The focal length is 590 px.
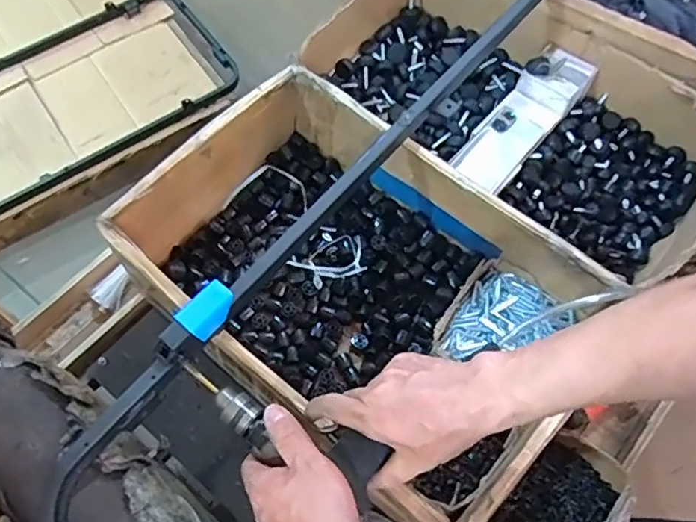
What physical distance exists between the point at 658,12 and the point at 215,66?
1.29 m

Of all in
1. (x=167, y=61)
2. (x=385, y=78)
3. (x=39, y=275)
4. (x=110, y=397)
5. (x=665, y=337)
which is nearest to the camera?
(x=665, y=337)

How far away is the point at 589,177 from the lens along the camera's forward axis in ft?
2.93

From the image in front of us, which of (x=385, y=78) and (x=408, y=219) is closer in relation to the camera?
(x=408, y=219)

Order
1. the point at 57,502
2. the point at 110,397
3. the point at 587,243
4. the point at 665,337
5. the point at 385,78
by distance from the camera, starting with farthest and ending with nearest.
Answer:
the point at 385,78 → the point at 587,243 → the point at 110,397 → the point at 57,502 → the point at 665,337

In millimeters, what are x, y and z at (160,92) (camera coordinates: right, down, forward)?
(-556, -498, 1757)

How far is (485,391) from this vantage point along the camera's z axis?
0.48 meters

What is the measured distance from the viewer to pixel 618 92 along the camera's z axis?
36.02 inches

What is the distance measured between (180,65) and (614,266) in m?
1.44

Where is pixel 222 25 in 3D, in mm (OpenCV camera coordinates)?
(-391, -734, 1859)

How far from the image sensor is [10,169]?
1588 millimetres

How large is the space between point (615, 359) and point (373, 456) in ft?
0.71

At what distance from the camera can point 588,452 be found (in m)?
0.71

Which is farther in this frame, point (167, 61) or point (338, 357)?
point (167, 61)

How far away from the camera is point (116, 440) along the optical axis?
1.836 ft

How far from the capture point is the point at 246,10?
1.75 m

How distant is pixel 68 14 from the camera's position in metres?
1.86

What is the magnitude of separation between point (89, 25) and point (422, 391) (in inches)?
71.41

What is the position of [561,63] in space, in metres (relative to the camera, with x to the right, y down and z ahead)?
(0.315, -0.291, 0.899)

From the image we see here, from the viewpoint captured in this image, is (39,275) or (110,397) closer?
(110,397)

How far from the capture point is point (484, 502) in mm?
547

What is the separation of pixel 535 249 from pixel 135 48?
1.56 metres

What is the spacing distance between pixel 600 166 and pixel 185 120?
1.19 metres
